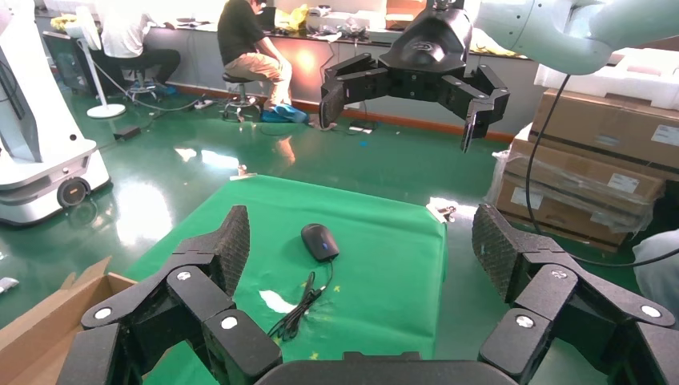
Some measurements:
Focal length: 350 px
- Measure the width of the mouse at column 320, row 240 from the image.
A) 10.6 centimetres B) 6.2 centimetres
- B)
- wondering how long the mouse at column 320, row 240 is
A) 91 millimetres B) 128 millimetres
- A)
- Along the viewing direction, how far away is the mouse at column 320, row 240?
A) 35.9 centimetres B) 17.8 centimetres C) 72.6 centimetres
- C)
